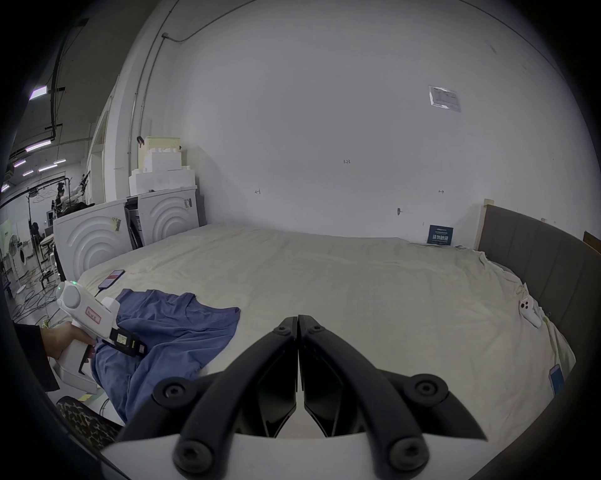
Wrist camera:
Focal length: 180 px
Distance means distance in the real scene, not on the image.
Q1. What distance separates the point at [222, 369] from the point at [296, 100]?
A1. about 1385 millimetres

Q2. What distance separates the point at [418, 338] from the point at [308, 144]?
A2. about 1136 millimetres

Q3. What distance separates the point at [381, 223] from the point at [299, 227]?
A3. about 551 millimetres

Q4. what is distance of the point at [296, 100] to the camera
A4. about 955 millimetres

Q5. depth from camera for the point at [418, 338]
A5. about 310 millimetres

